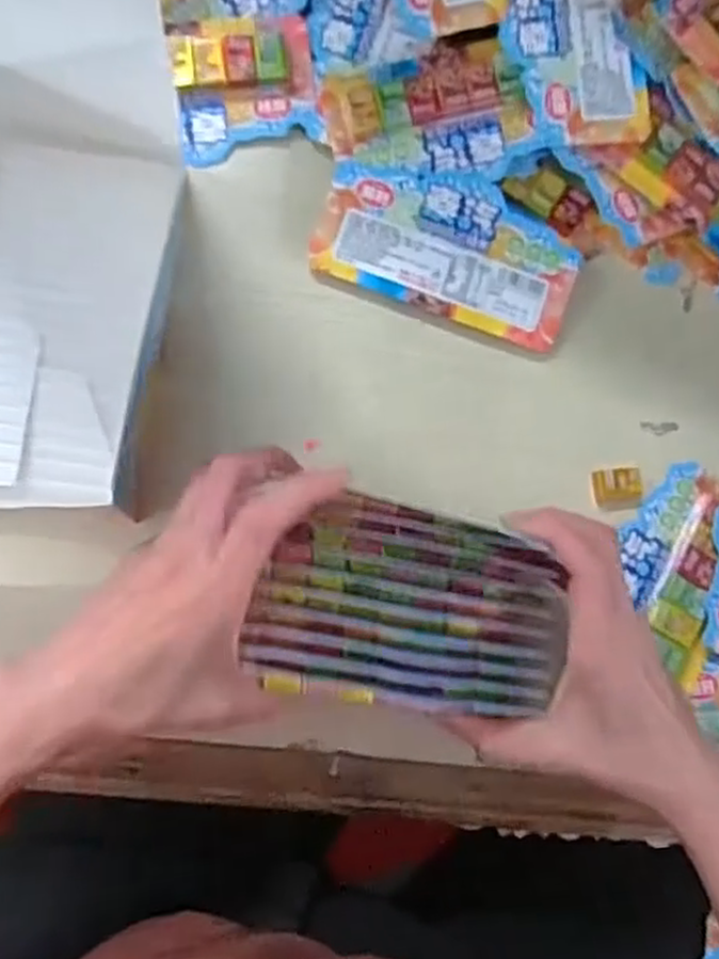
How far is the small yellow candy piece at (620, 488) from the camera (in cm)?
45.3
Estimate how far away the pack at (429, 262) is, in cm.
45.1
